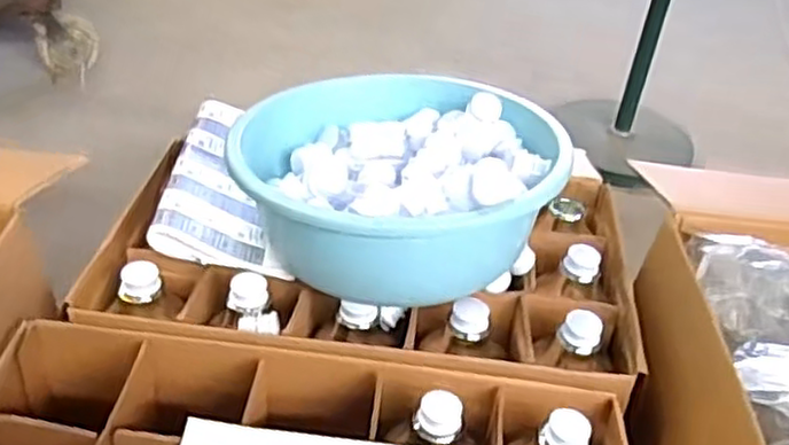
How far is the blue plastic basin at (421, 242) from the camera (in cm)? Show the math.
Edges: (224, 155), (574, 155)
Actual span ~ 40.5 cm
Span in pixels = 574 - 224 = 350 px
Focal length ~ 800 px
Depth = focal length * actual span / span in pixels = 800 * 40.5 / 350 = 92.6 cm
